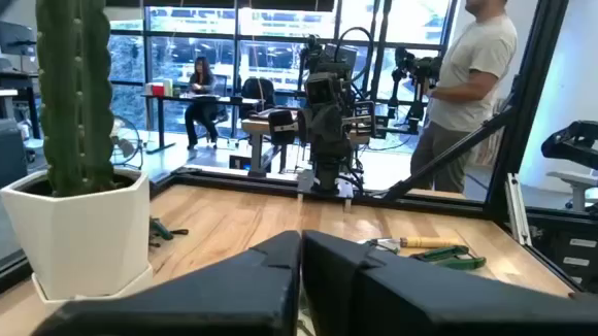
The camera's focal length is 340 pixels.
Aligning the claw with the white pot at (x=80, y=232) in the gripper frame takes 200 millimeters to the left and 98 millimeters down.
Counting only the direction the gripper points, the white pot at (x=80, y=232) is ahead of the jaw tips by 199 millimeters.
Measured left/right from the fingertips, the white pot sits 200 millimeters to the left.
